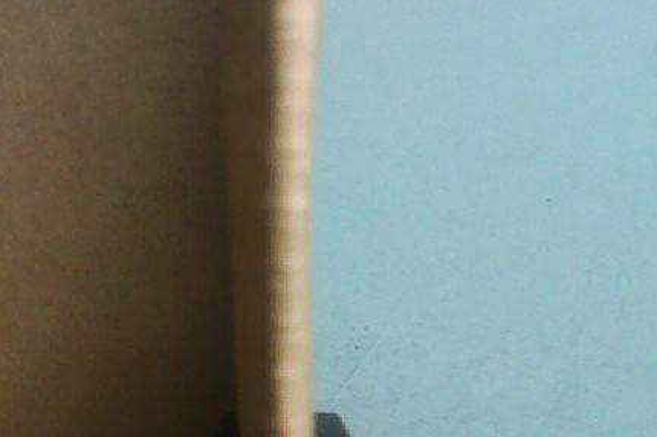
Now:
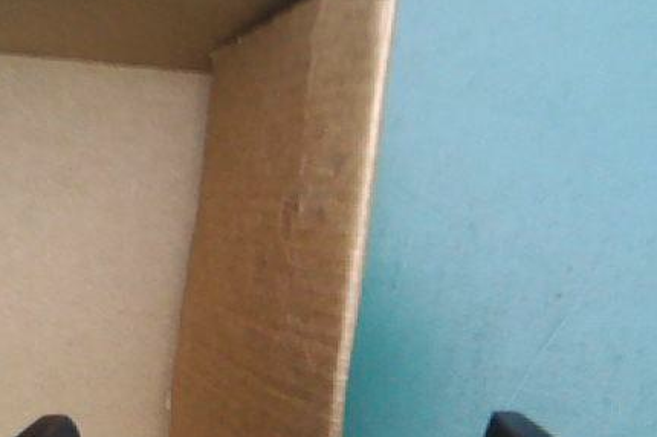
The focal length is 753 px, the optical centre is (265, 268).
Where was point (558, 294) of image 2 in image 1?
[357, 347]
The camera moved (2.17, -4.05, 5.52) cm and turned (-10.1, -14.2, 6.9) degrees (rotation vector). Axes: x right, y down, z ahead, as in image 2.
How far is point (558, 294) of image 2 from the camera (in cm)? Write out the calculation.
Same point in image 1: (357, 347)
Lens distortion: small
Without the rotation = (357, 347) rotated by (10.1, 14.2, -6.9) degrees = (558, 190)
Parallax in y = 190 - 294 = -104 px
Pixels from centre = 190 - 268 = -78 px
Depth = (focal length * move down - pixels from centre * move ahead) / parallax = (753 * (-4.05) - (-78) * 5.52) / (-104) = (-3049.65 - (-430.56)) / (-104) = -2619.09 / (-104) = 25.2 cm
